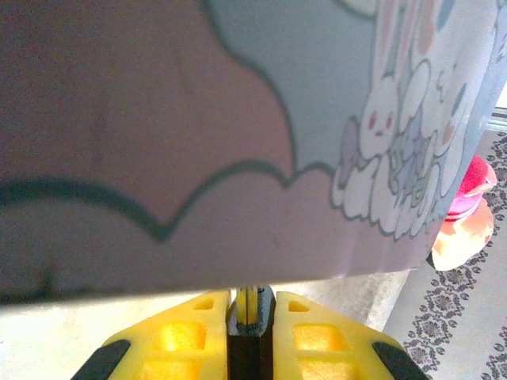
(1) Quick sanity check: is the cartoon-printed tin at column 238, row 119 closer than 0.1 m to the end effector tips? Reply YES or NO.
Solution: YES.
